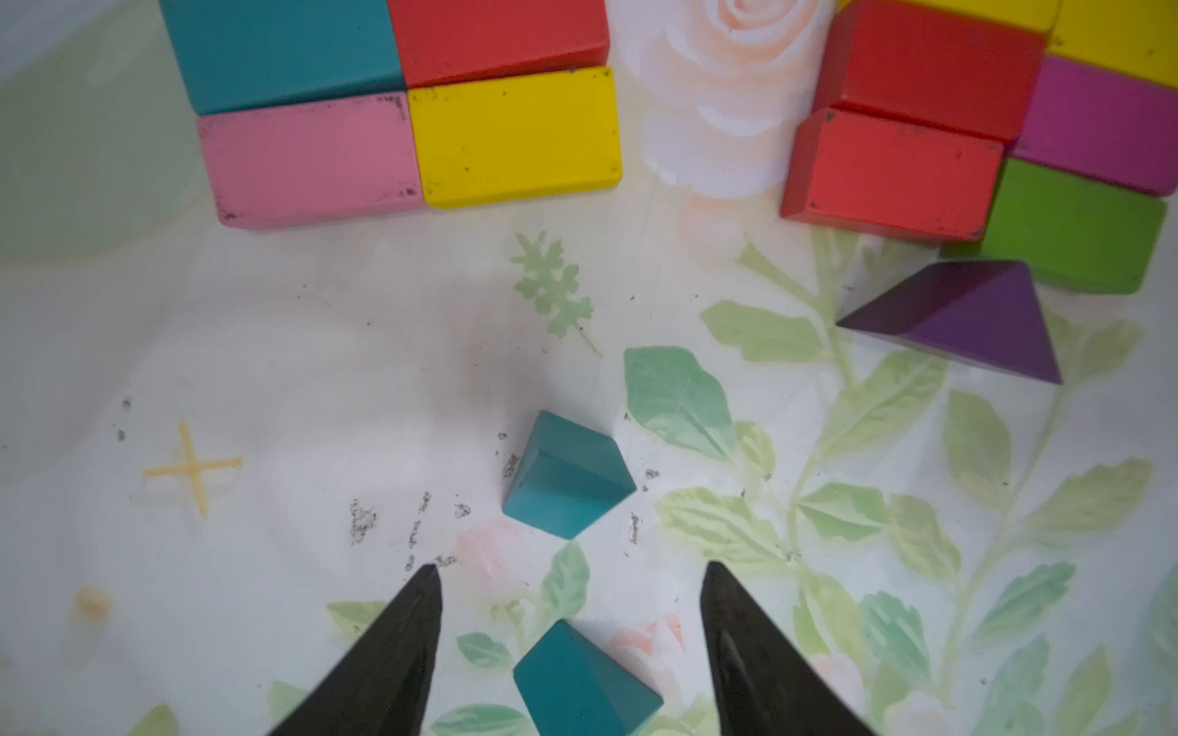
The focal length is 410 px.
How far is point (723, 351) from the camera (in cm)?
14.9
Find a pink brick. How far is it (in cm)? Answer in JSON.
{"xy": [313, 162], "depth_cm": 11.9}
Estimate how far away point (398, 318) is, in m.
0.141
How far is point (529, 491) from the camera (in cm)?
13.1
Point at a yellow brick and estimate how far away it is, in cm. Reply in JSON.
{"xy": [513, 139], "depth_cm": 12.1}
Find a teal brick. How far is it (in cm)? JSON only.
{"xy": [574, 479], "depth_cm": 12.8}
